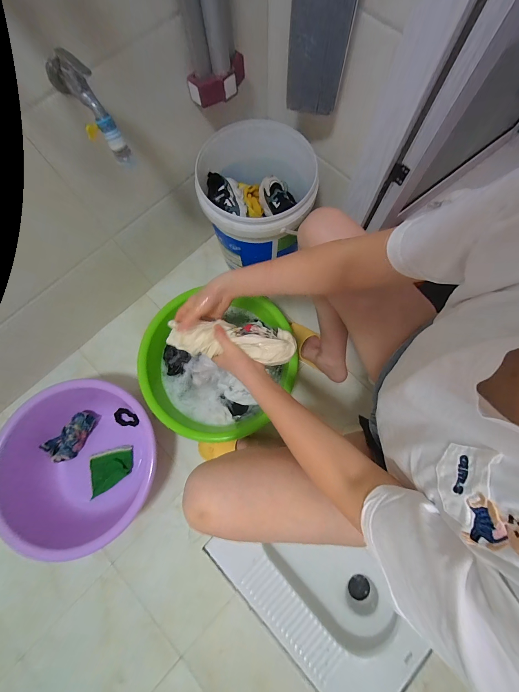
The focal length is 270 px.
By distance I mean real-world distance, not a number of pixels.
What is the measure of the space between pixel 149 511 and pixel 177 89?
1061 mm

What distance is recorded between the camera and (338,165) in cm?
76.0

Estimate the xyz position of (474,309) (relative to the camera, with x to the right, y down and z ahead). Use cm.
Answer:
(19.4, -3.3, 24.2)

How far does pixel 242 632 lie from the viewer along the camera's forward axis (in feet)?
2.309

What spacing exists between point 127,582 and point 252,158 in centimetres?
120.6

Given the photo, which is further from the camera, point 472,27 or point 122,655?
point 122,655

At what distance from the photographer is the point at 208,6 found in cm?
49.3

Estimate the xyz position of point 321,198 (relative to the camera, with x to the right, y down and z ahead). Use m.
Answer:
(0.191, -0.454, 0.825)

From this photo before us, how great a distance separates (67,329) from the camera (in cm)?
82.0

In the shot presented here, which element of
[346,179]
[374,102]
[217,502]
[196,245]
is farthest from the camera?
[196,245]

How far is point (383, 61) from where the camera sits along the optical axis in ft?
1.757

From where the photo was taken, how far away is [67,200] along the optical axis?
581mm

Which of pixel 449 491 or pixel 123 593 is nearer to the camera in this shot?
pixel 449 491

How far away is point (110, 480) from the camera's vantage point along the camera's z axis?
2.607 feet

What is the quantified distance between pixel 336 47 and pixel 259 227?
0.351m

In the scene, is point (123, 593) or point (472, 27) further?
point (123, 593)

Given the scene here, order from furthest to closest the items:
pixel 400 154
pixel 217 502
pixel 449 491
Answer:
pixel 400 154 → pixel 217 502 → pixel 449 491

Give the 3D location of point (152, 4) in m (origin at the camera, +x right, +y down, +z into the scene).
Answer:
(-0.177, -0.566, 0.445)

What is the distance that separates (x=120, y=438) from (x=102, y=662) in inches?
21.39

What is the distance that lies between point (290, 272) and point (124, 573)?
3.024 feet

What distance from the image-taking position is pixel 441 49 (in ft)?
1.648

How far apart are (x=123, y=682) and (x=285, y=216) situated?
3.979 ft

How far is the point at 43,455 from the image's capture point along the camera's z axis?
2.553 feet
